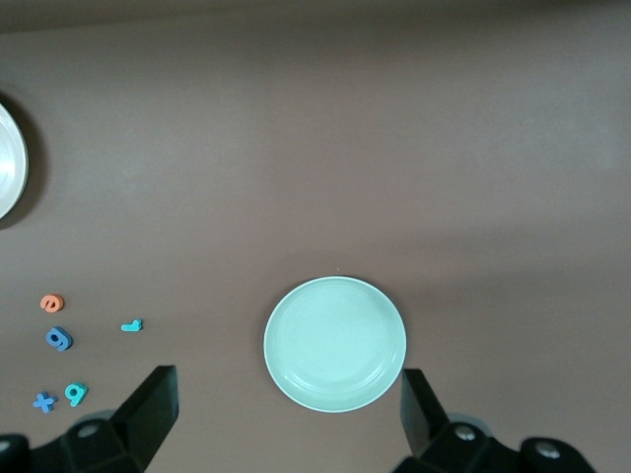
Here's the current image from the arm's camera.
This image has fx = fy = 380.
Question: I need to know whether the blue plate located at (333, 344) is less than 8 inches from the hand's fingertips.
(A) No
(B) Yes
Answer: A

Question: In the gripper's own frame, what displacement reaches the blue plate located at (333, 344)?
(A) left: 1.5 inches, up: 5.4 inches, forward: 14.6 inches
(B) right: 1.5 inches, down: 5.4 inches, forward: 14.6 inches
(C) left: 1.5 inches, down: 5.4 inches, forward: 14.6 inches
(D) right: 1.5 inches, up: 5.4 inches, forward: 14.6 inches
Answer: B

